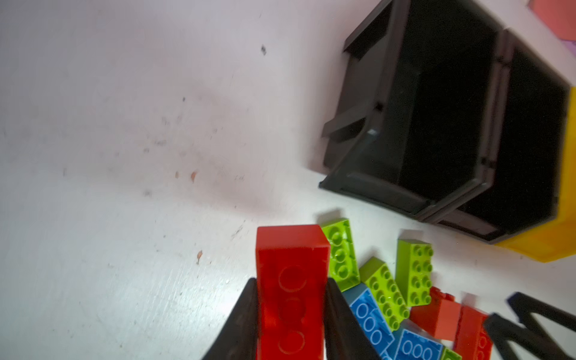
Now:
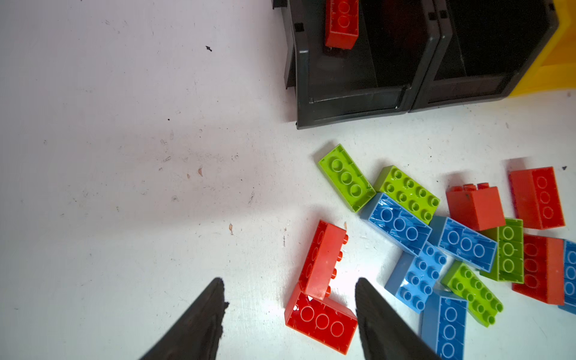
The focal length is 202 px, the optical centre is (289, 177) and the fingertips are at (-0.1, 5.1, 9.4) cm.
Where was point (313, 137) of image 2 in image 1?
[325, 197]
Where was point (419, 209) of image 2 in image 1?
[390, 315]
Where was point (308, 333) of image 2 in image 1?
out of view
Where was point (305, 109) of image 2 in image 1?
[339, 177]
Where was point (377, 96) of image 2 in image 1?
[403, 197]
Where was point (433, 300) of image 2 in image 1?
out of view
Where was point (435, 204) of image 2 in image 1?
[405, 315]
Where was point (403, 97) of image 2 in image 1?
[424, 209]
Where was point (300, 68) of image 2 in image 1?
[359, 146]
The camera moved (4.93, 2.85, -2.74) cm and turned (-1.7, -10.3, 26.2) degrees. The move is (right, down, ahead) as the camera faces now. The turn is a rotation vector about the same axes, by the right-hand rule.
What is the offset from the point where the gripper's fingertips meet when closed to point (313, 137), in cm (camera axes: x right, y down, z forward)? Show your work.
In image 1: (325, 197)
Lens distortion: small
Corrected for the turn = (325, 197) rotated by (1.7, 10.3, -26.2) degrees = (367, 165)
Parallax in x = 367 - 313 = 54 px
Pixels from centre = 367 - 289 = 78 px
Depth = (focal length * move right - pixels from centre * move ahead) / parallax = (202 * 4.93 - 78 * (-2.74)) / 54 = (995.86 - (-213.72)) / 54 = 1209.58 / 54 = 22.4 cm
Right of the camera ≈ 2.7 cm
Down from the camera ≈ -4.1 cm
Offset = (right, down, depth) - fingertips = (2.7, -4.1, 22.4) - (-0.1, 5.1, 9.4) = (2.8, -9.2, 13.0) cm
If I closed now, would that point be between the fingertips? no
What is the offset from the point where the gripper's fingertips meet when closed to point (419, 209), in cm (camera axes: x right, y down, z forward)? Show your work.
In image 1: (390, 315)
Lens distortion: small
Corrected for the turn = (390, 315) rotated by (1.7, 10.3, -26.2) degrees = (496, 251)
Parallax in x = 496 - 419 = 77 px
Pixels from centre = 496 - 289 = 207 px
Depth = (focal length * move right - pixels from centre * move ahead) / parallax = (202 * 4.93 - 207 * (-2.74)) / 77 = (995.86 - (-567.18)) / 77 = 1563.04 / 77 = 20.3 cm
Right of the camera ≈ 13.1 cm
Down from the camera ≈ 3.0 cm
Offset = (right, down, depth) - fingertips = (13.1, 3.0, 20.3) - (-0.1, 5.1, 9.4) = (13.2, -2.1, 10.9) cm
If I closed now, would that point be between the fingertips? no
